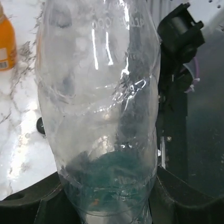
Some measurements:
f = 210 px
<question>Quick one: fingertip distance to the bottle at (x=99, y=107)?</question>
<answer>It's 0.080 meters.</answer>
